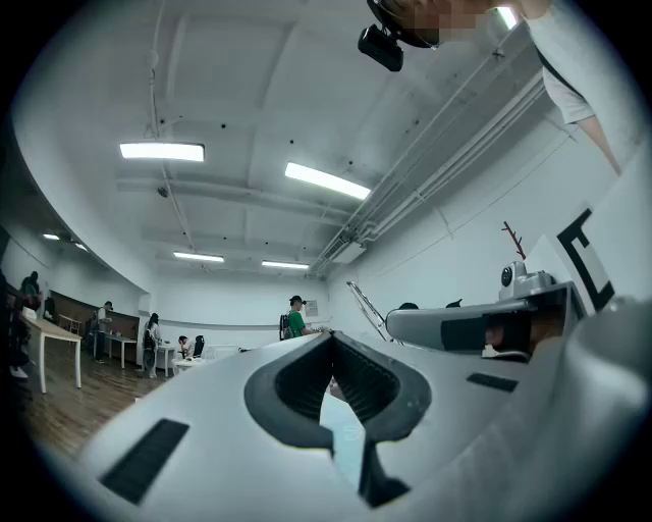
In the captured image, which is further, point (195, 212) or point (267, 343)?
point (267, 343)

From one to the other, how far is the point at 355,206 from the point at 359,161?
38.88 inches

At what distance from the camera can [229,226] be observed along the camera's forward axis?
10.134 feet

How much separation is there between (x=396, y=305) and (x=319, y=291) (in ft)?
9.295

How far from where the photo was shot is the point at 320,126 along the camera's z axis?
75.70 inches

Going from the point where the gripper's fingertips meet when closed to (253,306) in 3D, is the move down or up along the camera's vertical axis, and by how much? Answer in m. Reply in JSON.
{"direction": "down", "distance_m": 1.301}

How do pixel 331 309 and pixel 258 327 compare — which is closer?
pixel 258 327

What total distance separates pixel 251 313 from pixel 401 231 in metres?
4.225

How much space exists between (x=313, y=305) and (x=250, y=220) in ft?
10.300

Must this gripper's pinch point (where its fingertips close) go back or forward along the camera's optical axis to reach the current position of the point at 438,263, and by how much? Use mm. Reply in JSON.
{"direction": "forward", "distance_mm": 2114}

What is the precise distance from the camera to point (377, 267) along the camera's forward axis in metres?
3.448

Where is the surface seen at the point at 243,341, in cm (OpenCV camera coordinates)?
(-220.8, 217.4, 341.3)

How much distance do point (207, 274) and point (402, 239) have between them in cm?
496.3

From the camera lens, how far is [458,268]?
6.296 ft

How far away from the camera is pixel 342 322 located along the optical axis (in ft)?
14.108

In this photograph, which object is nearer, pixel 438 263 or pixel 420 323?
pixel 420 323

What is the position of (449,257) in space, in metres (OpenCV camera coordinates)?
(1.892, 0.002, 2.064)

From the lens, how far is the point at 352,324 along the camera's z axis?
3888mm

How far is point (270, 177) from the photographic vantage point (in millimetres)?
2494

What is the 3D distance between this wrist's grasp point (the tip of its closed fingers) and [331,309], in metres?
5.100

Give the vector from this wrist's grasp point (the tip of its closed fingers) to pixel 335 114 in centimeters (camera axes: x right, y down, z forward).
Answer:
(8.6, -215.0, 167.3)

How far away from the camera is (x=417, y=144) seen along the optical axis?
2.052m

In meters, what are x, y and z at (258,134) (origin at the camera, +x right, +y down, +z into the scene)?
(-1.057, -1.839, 1.814)

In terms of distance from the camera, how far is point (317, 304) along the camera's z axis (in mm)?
4890

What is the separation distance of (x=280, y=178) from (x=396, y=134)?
7.158 feet

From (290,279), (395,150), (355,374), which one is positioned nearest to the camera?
(355,374)

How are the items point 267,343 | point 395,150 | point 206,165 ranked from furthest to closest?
point 267,343
point 395,150
point 206,165
